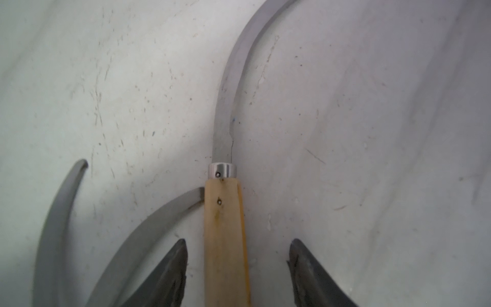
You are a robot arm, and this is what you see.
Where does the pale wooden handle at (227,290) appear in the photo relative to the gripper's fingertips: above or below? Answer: below
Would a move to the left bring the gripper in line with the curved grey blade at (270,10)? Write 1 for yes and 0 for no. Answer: 0
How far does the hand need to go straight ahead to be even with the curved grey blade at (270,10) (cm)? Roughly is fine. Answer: 10 centimetres
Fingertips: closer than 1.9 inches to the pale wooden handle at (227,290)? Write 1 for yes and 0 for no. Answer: 1
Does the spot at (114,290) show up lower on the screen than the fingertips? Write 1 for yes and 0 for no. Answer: 1
